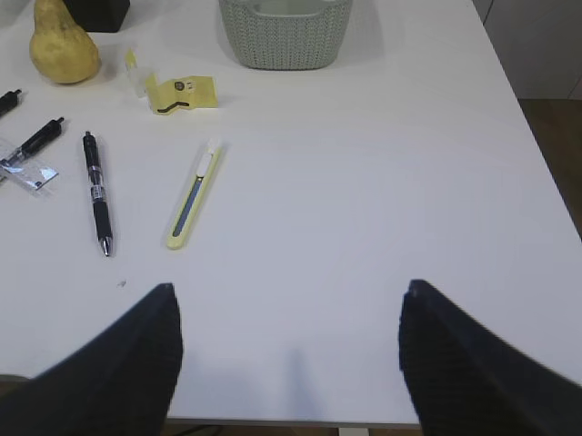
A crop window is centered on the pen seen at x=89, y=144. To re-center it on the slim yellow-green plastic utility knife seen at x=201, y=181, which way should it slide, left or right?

right

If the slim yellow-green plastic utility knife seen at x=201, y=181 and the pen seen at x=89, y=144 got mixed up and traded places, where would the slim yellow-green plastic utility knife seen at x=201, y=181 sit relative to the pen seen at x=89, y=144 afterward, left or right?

left

